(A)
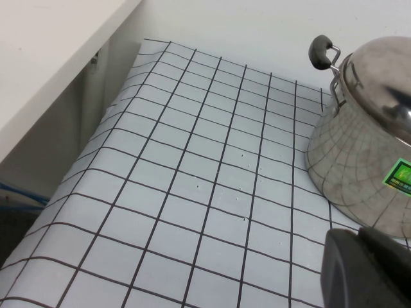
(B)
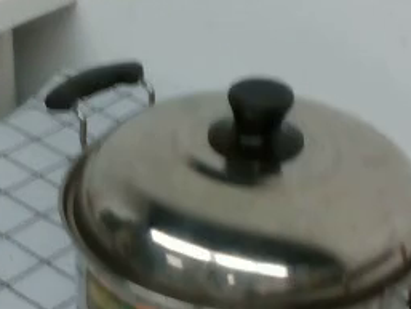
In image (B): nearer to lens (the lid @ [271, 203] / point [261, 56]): The lid @ [271, 203]
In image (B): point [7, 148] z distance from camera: 0.788 m
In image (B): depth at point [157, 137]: 0.549 m
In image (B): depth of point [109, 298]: 0.514 m
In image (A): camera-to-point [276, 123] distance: 0.619 m
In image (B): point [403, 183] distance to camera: 0.543 m
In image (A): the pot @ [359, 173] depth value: 0.458 m
